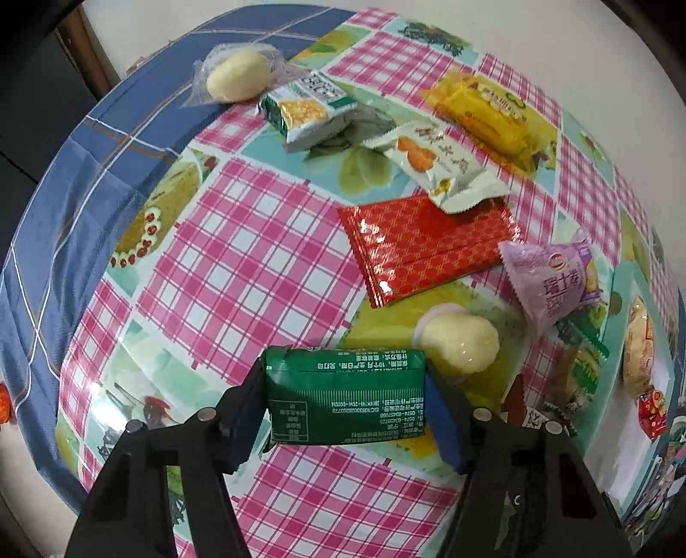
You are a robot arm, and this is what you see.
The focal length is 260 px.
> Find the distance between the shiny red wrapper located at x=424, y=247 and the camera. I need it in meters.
0.143
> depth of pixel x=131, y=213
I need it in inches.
5.8
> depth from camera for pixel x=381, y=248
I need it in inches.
5.6
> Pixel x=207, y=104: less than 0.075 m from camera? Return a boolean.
false
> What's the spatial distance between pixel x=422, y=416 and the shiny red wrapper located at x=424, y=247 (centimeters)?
9.1
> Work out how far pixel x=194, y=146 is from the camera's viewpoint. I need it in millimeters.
160
